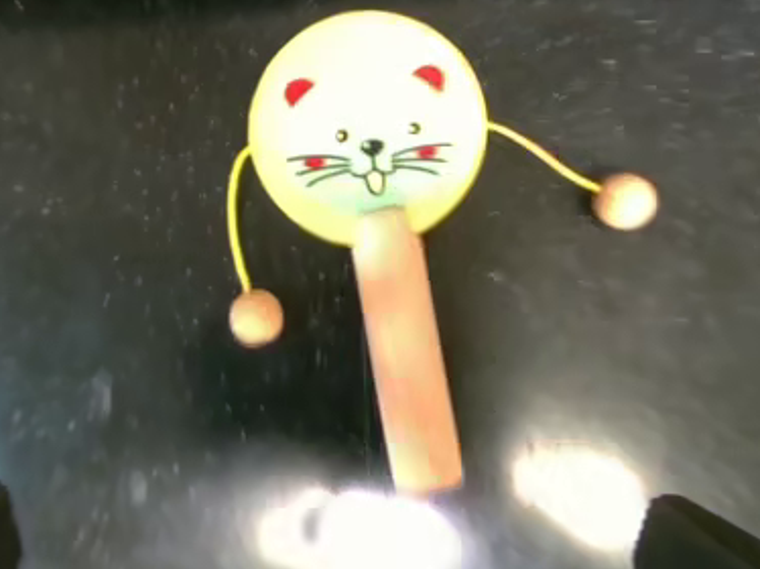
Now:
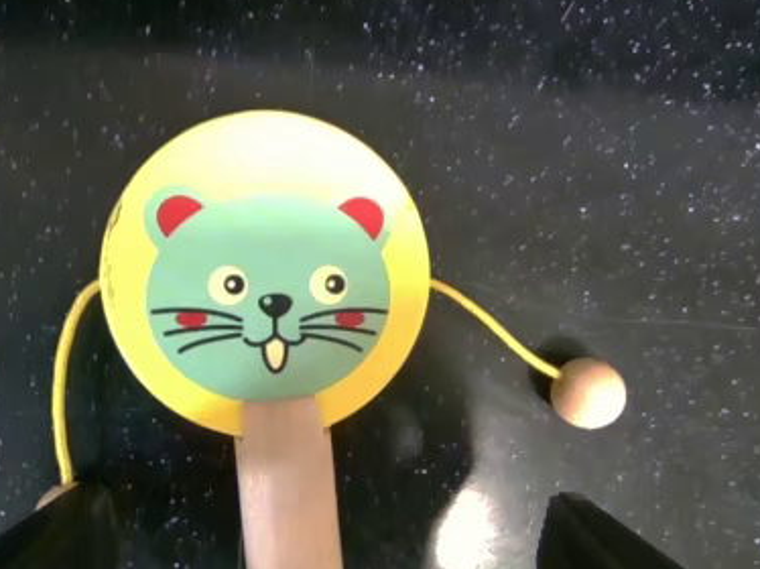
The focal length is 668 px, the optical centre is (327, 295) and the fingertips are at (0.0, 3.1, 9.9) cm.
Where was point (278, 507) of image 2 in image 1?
[385, 280]
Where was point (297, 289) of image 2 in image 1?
[387, 135]
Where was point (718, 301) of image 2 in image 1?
[736, 123]
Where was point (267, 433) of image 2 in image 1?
[374, 237]
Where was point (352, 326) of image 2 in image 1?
[429, 157]
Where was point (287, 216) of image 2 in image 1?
[375, 84]
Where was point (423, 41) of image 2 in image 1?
out of view
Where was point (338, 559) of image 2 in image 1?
[433, 326]
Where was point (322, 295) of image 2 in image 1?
[405, 137]
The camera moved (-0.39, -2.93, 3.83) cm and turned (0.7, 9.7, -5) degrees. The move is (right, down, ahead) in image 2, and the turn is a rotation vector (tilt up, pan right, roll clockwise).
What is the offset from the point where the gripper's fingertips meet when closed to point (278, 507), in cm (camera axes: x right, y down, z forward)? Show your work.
In image 1: (385, 280)
Lens distortion: small
Corrected for the turn = (385, 280) rotated by (-0.7, -9.7, 5) degrees = (273, 288)
Disparity in y = 288 − 507 = -219 px
Pixels from centre = 288 − 295 = -7 px
Depth = (focal length × move down − pixels from centre × move ahead) / disparity = (668 × (-2.93) − (-7) × 3.83) / (-219) = (-1957.24 − (-26.81)) / (-219) = -1930.43 / (-219) = 8.8 cm
Right of the camera = (x − centre x) × depth / focal length = (278 − 327) × 8.8 / 668 = -0.6 cm
Down from the camera = (y − centre y) × depth / focal length = (507 − 295) × 8.8 / 668 = 2.8 cm
From the fingertips = (right, down, depth) − fingertips = (-0.6, 2.8, 8.8) − (0.0, 3.1, 9.9) = (-0.6, -0.3, -1.1) cm
Between the fingers? yes
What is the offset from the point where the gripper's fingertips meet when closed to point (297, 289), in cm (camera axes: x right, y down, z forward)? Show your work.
In image 1: (387, 135)
Lens distortion: small
Corrected for the turn = (387, 135) rotated by (-0.7, -9.7, 5) degrees = (287, 145)
Disparity in y = 145 − 289 = -144 px
Pixels from centre = 145 − 295 = -150 px
Depth = (focal length × move down − pixels from centre × move ahead) / disparity = (668 × (-2.93) − (-150) × 3.83) / (-144) = (-1957.24 − (-574.5)) / (-144) = -1382.74 / (-144) = 9.6 cm
Right of the camera = (x − centre x) × depth / focal length = (297 − 327) × 9.6 / 668 = -0.4 cm
Down from the camera = (y − centre y) × depth / focal length = (289 − 295) × 9.6 / 668 = -0.1 cm
From the fingertips = (right, down, depth) − fingertips = (-0.4, -0.1, 9.6) − (0.0, 3.1, 9.9) = (-0.4, -3.2, -0.3) cm
Between the fingers? no
